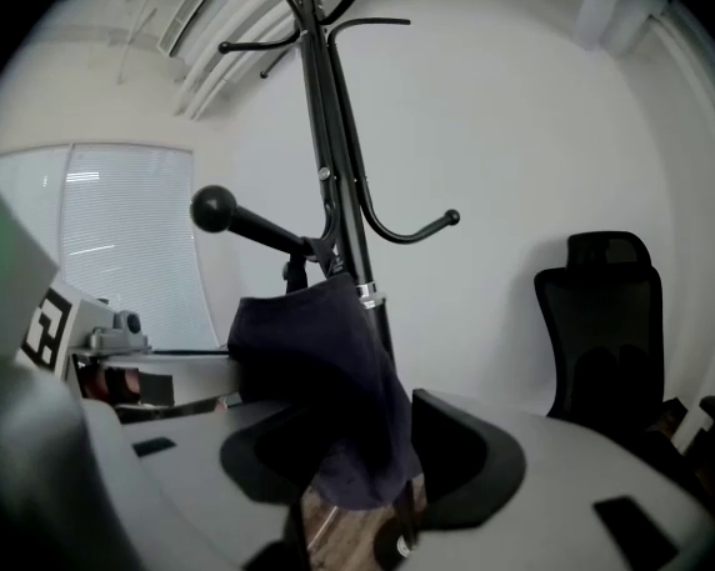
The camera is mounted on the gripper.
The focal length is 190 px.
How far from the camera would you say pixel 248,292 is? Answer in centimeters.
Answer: 140 cm
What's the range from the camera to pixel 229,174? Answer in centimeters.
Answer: 133 cm
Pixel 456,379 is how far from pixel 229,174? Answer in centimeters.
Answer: 218 cm
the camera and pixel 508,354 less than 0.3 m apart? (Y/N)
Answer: N
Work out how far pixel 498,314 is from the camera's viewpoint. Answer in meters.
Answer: 0.65 m
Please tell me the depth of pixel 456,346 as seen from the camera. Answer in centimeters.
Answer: 75 cm
